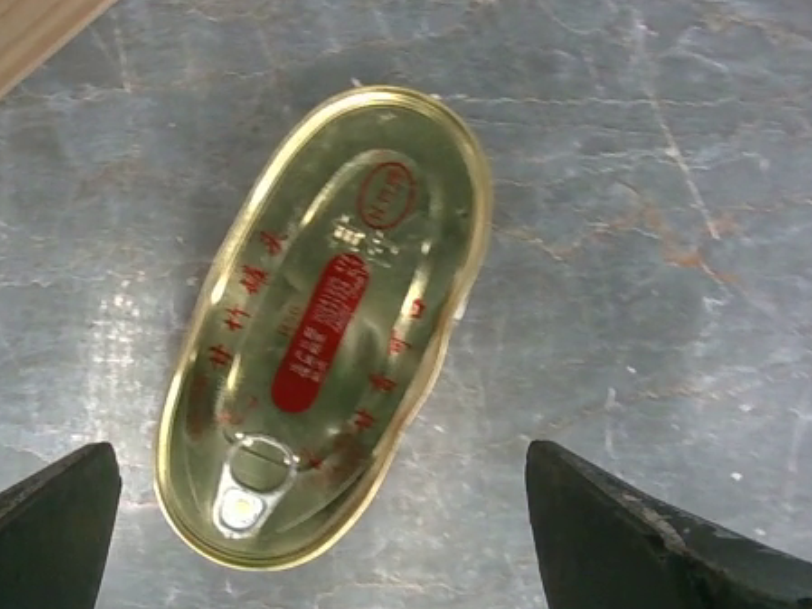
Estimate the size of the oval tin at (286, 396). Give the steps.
Physical size ≈ 14.9 cm
Edges: (206, 557), (435, 99)
Size in pixels = √((435 − 206)² + (557 − 99)²) = 512 px
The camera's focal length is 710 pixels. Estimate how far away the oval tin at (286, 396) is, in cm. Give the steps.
Depth = focal length × physical size ÷ size in pixels = 710 × 14.9 ÷ 512 = 20.7 cm
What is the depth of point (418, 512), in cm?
26.0
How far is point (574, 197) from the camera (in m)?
0.251
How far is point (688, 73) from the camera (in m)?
0.249
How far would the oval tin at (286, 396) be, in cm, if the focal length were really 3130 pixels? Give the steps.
Depth = focal length × physical size ÷ size in pixels = 3130 × 14.9 ÷ 512 = 91.1 cm
